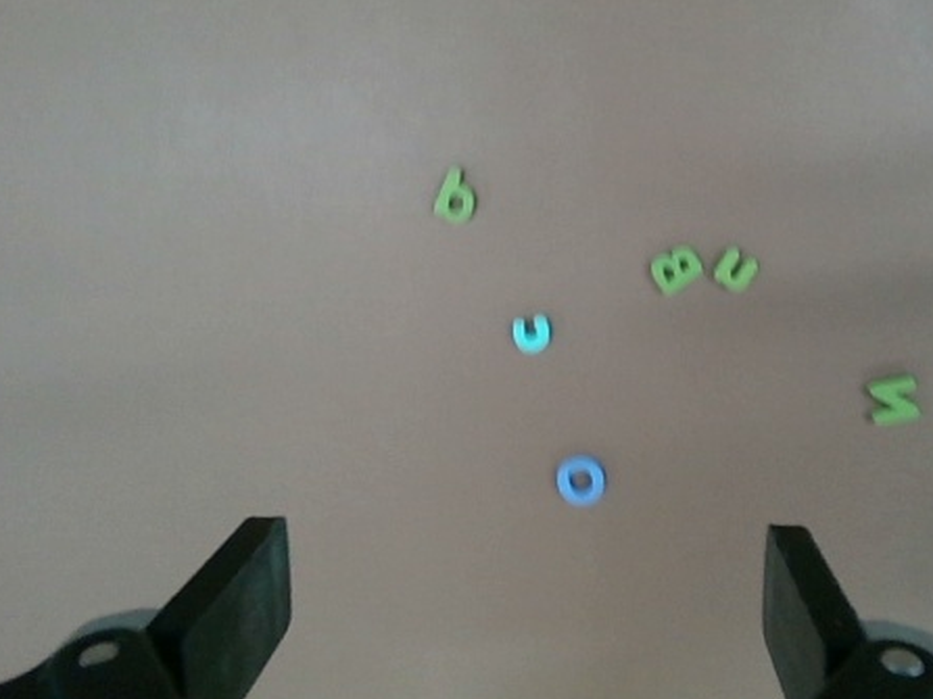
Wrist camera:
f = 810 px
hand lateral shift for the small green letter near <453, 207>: Left by 0.075 m
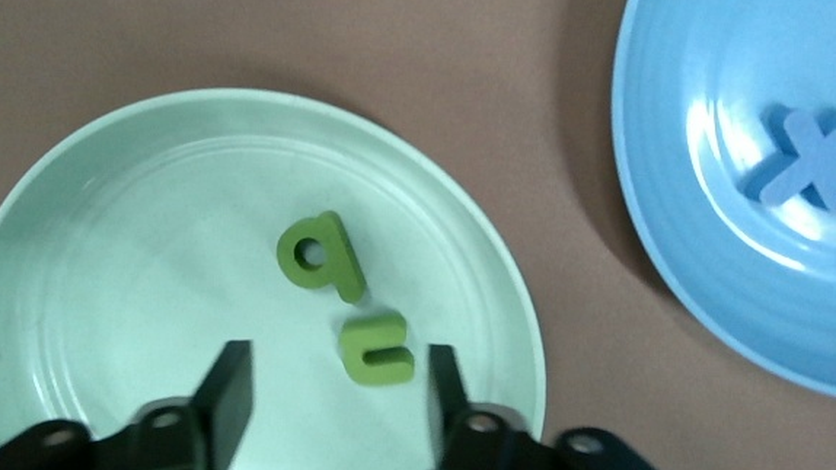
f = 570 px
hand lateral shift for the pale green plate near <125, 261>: Left by 0.080 m
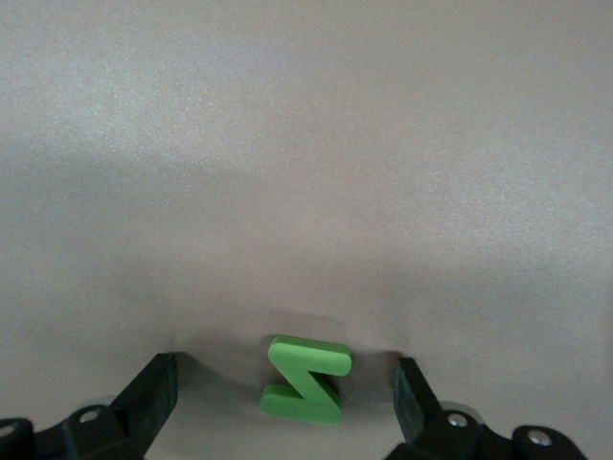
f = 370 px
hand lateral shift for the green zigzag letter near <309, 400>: Right by 0.010 m
